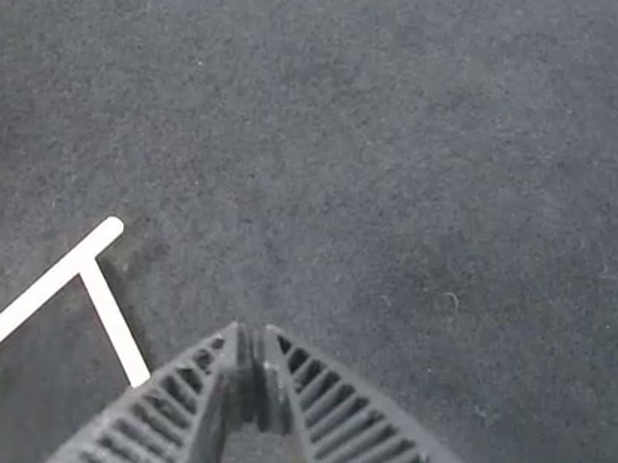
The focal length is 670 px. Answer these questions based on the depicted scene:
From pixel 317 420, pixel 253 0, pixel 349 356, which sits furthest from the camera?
pixel 253 0

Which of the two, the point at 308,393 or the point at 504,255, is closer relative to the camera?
the point at 308,393

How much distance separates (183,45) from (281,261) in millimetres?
85

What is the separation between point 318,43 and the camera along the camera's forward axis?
22.3 cm

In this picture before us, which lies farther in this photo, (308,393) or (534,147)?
(534,147)

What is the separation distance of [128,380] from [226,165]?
0.235 ft

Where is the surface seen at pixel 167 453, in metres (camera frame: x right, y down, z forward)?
(-0.020, 0.032, 0.095)

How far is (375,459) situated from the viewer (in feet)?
0.31

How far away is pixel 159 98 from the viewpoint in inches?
8.78

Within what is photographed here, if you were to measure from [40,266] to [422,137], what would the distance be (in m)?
0.12

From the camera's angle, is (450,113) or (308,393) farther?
(450,113)

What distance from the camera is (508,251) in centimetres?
19.1

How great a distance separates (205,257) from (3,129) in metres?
0.09

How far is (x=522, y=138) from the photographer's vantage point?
0.662 ft

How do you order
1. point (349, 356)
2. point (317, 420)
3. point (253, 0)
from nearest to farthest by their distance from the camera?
point (317, 420)
point (349, 356)
point (253, 0)

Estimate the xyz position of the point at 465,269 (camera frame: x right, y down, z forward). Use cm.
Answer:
(4.4, 1.1, 19.1)

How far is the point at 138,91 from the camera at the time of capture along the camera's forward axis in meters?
0.23

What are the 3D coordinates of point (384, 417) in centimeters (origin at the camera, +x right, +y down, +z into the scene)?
(1.2, 2.9, 10.3)

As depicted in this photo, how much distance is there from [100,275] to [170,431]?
11.1 centimetres

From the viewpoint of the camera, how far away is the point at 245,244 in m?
0.20

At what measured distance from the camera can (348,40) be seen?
221mm

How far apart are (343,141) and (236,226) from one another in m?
0.04

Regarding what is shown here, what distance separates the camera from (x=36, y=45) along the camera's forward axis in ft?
0.78
